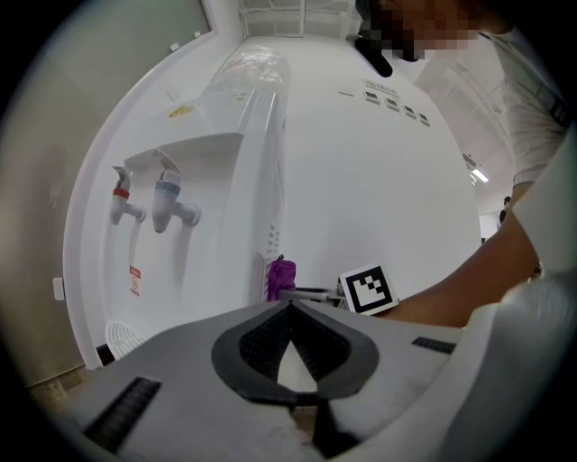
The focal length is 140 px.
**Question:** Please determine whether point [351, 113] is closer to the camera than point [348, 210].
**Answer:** no

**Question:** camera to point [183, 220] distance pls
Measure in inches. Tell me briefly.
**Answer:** 5.9 in or so.

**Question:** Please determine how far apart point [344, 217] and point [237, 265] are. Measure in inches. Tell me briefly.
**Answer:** Approximately 15.1 in.

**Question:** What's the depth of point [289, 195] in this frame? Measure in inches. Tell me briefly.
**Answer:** 16.8 in.

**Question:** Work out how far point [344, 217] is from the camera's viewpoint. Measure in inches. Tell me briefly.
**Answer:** The depth is 16.4 in.

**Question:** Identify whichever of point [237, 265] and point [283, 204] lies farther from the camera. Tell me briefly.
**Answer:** Point [283, 204] is farther.

